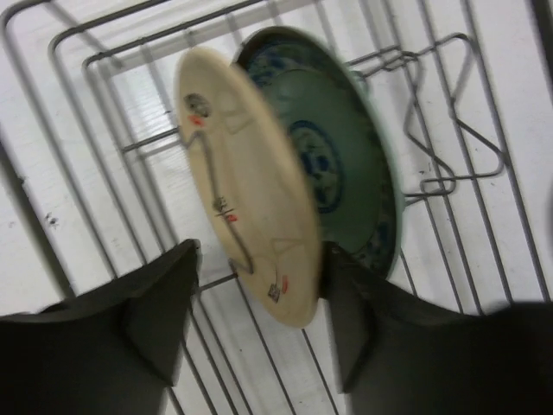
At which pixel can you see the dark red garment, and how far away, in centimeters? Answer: Not visible.
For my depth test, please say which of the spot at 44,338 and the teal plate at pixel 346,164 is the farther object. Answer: teal plate at pixel 346,164
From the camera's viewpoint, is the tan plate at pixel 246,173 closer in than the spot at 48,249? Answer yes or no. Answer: Yes.
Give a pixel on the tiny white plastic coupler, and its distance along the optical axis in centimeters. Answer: Not in this picture.
